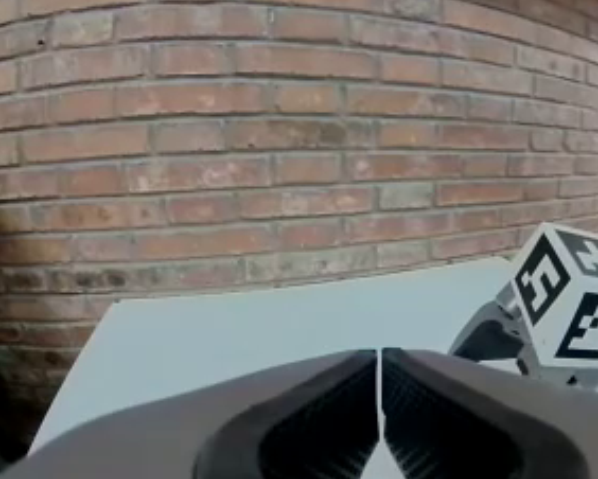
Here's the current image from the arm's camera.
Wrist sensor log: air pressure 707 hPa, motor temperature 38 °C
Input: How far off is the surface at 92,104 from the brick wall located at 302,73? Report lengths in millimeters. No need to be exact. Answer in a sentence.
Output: The vector from the brick wall located at 302,73 to the surface at 92,104 has a length of 346 millimeters.
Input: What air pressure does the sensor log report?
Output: The log reports an air pressure of 707 hPa.
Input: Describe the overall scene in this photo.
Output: A dark two-fingered gripper reaches over a plain white surface in front of a reddish brick wall. At the right is a white cube with black square marker patterns on its faces, attached to or resting by some dark grey hardware. The rest of the white surface looks empty.
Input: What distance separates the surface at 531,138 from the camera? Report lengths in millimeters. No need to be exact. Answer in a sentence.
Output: Measured from the camera, the surface at 531,138 is 564 millimeters away.
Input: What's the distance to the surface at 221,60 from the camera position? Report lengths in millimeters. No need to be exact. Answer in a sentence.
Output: The z-distance from the camera to the surface at 221,60 is 468 millimeters.
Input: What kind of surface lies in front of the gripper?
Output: A plain white tabletop
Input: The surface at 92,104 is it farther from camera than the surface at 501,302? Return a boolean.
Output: true
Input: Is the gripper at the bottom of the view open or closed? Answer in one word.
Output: Closed
